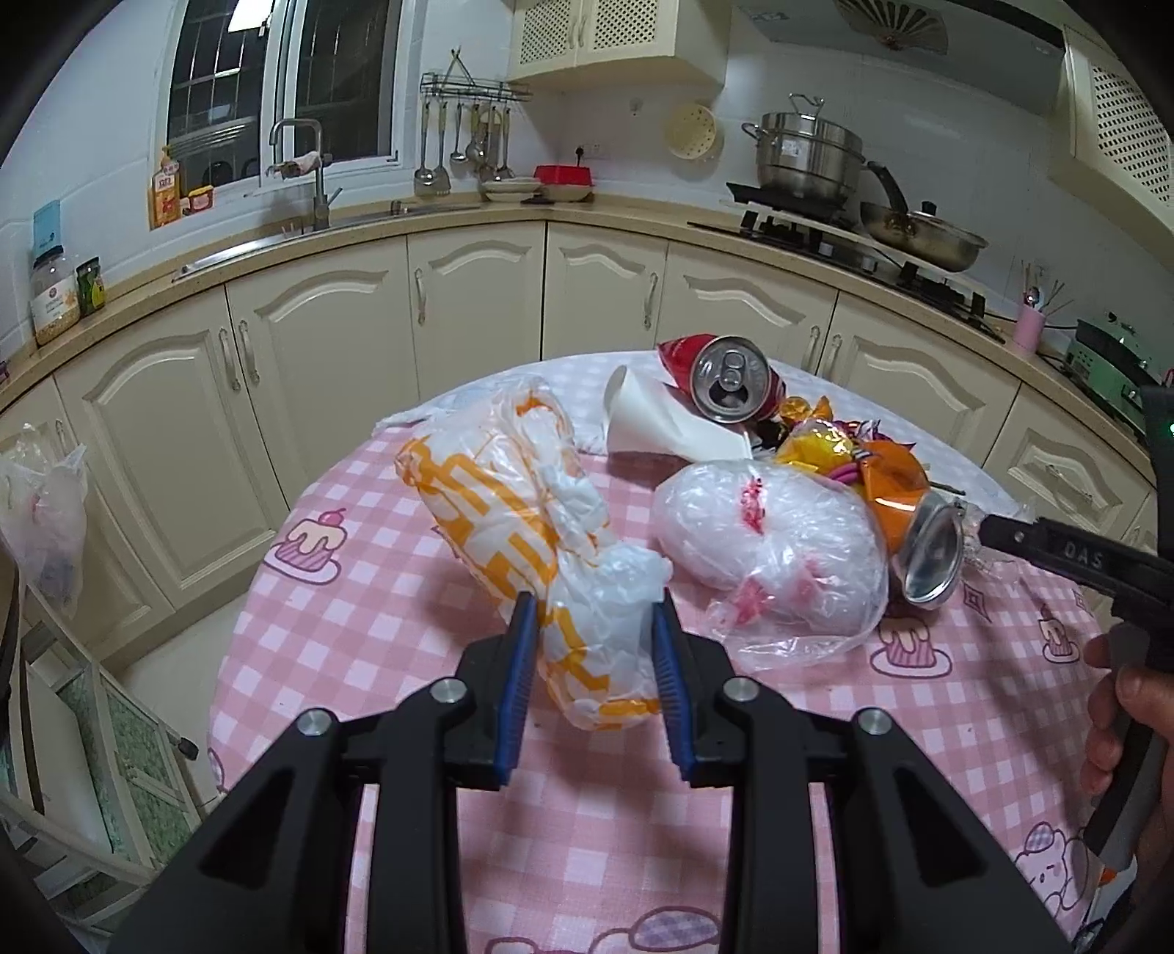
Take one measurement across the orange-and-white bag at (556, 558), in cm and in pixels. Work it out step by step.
Real span ≈ 4.2 cm
Opposite edges: (493, 602), (610, 522)
Span in the image = √((610 - 493)² + (602 - 522)²) = 142 px
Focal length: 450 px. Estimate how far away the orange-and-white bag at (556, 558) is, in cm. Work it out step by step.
Distance from the camera = focal length · real span / span in the image = 450 · 4.2 / 142 = 13.3 cm
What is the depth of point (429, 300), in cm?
98.1
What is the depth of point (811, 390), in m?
0.392
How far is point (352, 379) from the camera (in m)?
0.928
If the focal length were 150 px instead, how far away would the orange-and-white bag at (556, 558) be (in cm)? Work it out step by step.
Distance from the camera = focal length · real span / span in the image = 150 · 4.2 / 142 = 4.4 cm
